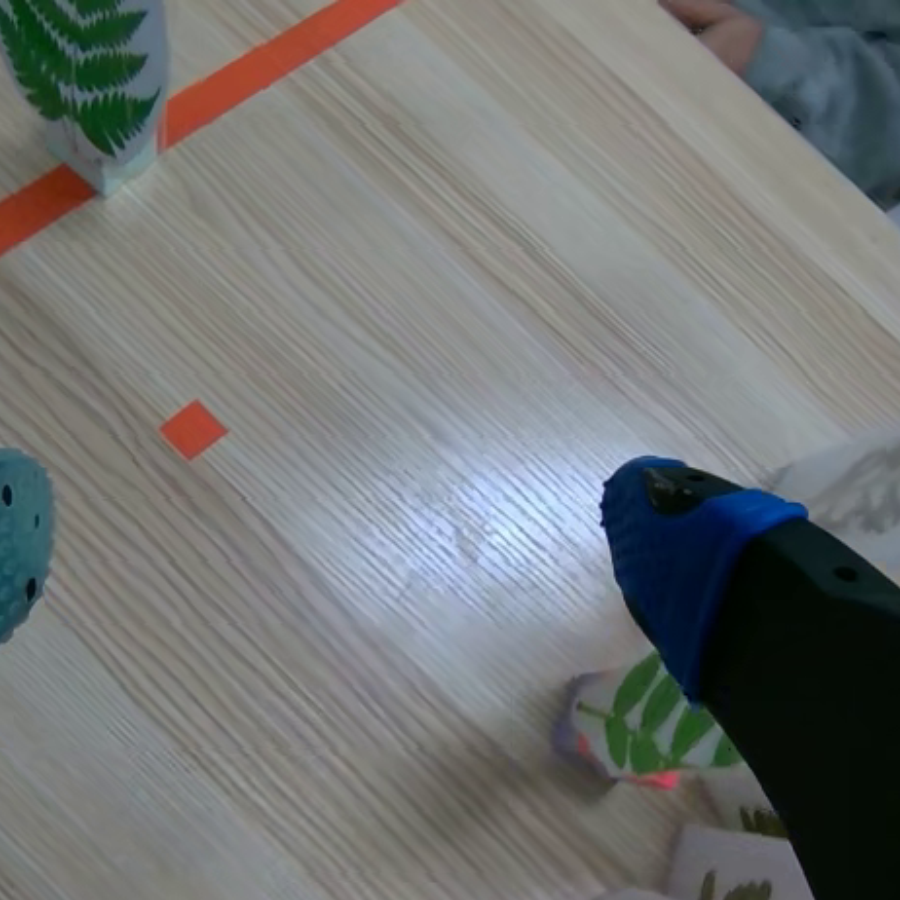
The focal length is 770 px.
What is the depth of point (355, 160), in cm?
36.8
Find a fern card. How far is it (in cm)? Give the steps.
Position in the image: (628, 721)
Endpoints: (633, 666), (651, 775)
Size in pixels = √((651 - 633)² + (775 - 666)²) = 110 px
Actual size ≈ 4.0 cm
Distance from the camera = focal length × actual size / size in pixels = 770 × 4.0 / 110 = 28.0 cm
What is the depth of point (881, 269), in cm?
44.3
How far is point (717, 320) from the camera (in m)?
0.399
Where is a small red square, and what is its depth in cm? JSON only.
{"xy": [189, 429], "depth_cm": 30.7}
